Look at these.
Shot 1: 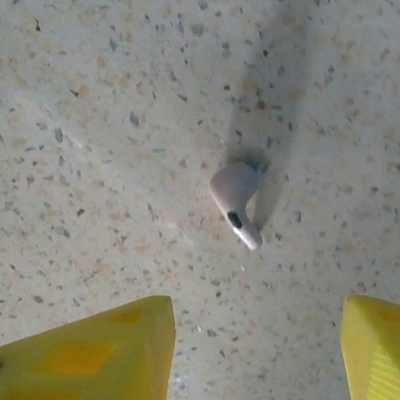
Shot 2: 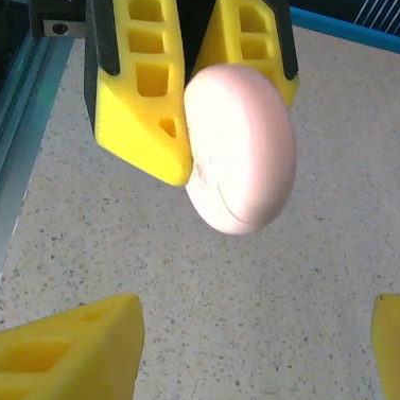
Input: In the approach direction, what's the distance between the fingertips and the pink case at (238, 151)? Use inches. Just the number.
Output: 1.2
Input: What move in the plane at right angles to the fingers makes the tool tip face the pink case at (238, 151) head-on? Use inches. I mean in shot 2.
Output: 0.2 left, 1.1 up
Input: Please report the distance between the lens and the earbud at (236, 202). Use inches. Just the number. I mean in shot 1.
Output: 5.4
